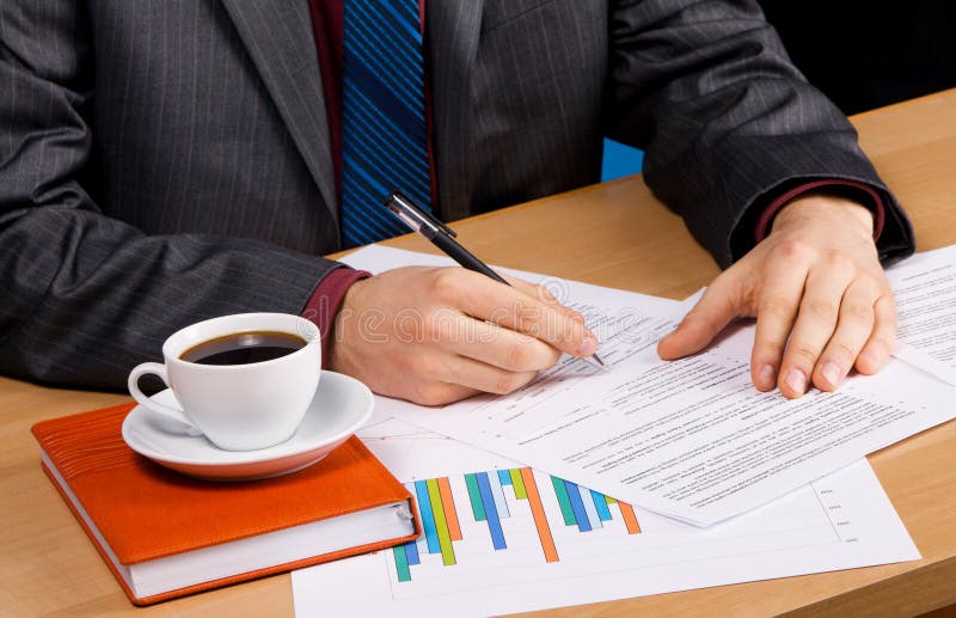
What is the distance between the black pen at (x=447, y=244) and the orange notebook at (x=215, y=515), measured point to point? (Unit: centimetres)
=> 25 cm
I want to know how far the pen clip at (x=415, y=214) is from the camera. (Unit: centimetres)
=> 96 cm
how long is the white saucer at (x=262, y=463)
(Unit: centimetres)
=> 12 cm
